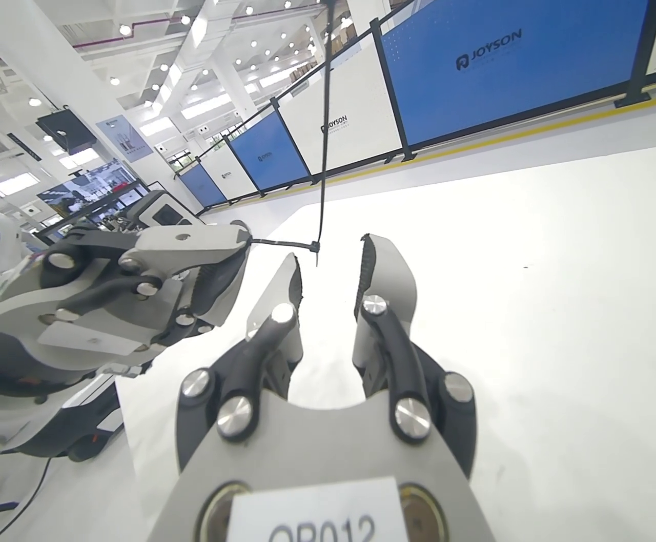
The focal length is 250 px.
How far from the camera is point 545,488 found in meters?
0.13

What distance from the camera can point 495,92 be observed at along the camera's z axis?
1728mm

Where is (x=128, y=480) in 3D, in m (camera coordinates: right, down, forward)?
(-0.956, 1.029, 1.046)

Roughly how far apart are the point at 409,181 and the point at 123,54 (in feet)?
21.90

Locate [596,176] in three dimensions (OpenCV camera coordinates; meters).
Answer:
(0.324, -0.102, 0.283)

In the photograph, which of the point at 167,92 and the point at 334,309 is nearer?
the point at 334,309

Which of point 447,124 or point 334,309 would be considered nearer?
point 334,309

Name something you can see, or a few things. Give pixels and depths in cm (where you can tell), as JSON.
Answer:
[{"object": "zip tie", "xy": [325, 128]}, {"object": "white label", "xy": [312, 514]}, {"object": "table", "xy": [513, 231], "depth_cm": 27.7}]

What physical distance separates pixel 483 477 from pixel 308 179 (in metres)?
3.41

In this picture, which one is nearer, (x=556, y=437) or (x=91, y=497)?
(x=556, y=437)

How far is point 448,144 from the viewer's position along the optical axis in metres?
2.10

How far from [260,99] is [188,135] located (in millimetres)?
1925

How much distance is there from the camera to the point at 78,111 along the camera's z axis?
3.83 m

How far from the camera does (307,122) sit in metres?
2.70

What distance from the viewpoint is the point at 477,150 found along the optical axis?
179.6cm

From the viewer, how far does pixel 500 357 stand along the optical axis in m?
0.19

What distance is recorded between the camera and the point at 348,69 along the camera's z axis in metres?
2.11

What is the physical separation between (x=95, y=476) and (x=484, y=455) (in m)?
1.93
